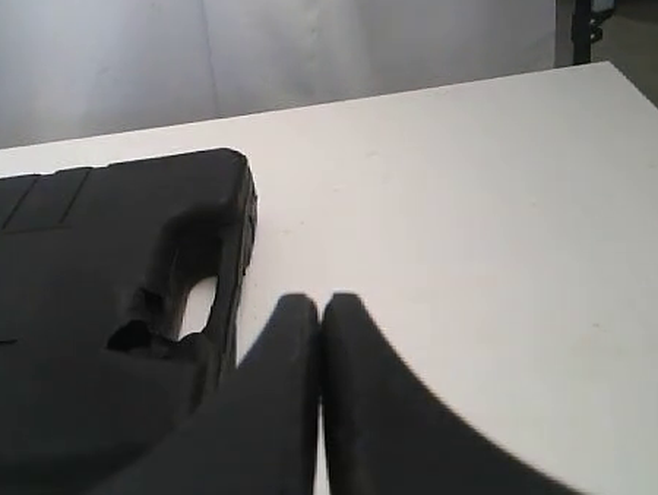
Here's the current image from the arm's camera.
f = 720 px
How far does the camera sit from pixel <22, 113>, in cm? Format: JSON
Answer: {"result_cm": 83.1}
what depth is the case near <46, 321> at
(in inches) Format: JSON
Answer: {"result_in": 14.9}
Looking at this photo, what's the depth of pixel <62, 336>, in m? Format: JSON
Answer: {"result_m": 0.368}
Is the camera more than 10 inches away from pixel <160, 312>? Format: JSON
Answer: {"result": true}
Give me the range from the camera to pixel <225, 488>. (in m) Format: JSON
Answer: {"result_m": 0.064}
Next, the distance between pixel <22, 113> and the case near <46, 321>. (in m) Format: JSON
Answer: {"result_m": 0.536}
